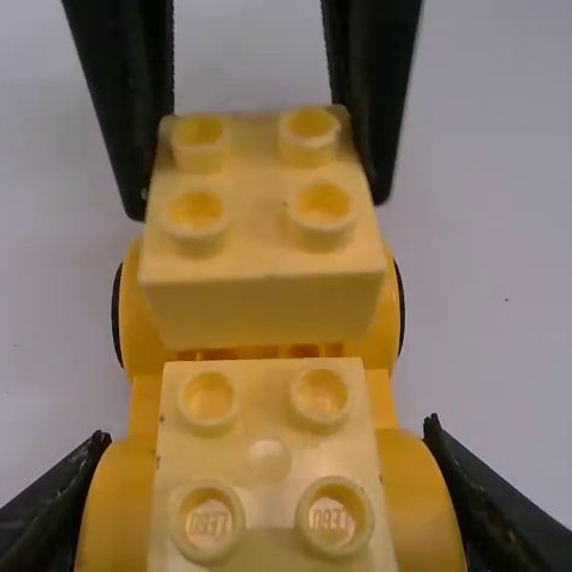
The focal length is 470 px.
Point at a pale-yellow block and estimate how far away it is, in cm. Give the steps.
Pixel: (269, 485)
Edge pixels: (156, 464), (378, 464)
Size in pixels = 378 - 156 = 222 px
True size ~ 3.3 cm
Distance = focal length * true size / size in pixels = 470 * 3.3 / 222 = 7.0 cm
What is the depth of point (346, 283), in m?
0.070
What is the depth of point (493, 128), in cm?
17.2
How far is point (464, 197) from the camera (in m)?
0.151
